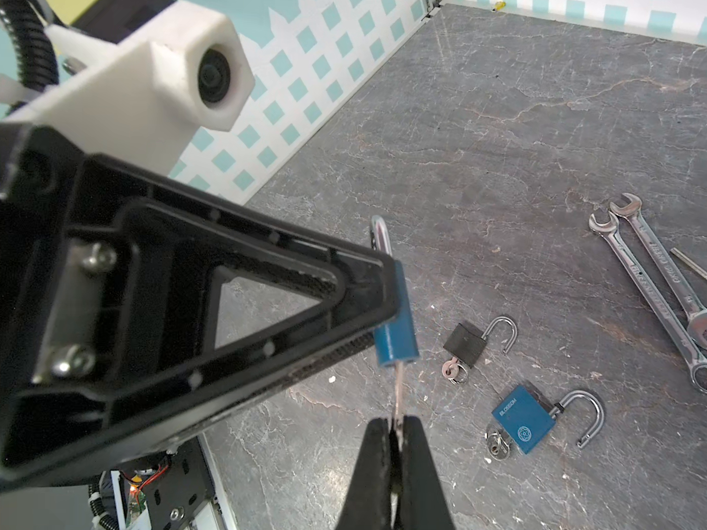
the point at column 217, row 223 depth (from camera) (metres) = 0.09
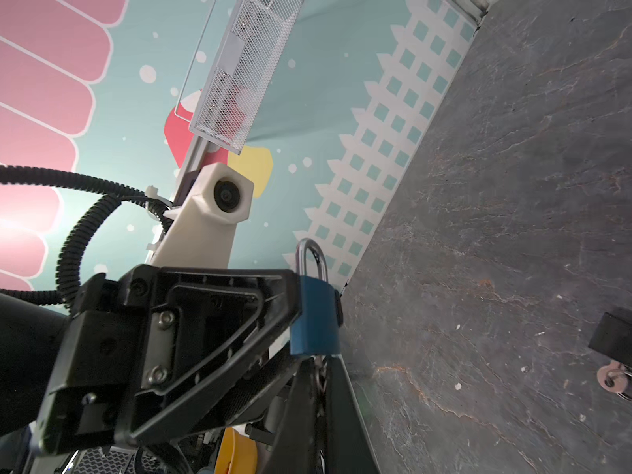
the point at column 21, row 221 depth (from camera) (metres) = 0.56
